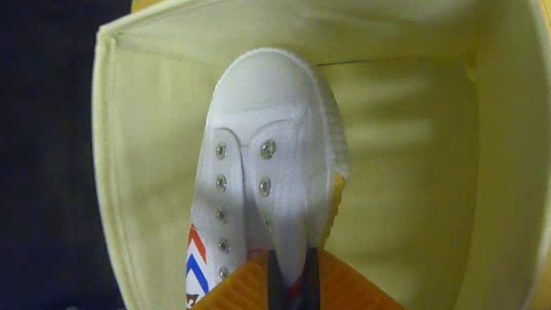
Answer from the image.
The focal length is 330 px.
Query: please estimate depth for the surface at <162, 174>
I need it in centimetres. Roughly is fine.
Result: 20
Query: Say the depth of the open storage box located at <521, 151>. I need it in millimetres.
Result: 108
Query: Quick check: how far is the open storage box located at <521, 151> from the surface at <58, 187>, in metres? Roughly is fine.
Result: 0.83
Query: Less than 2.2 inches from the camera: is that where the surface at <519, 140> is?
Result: no
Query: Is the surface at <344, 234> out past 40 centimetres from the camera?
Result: no
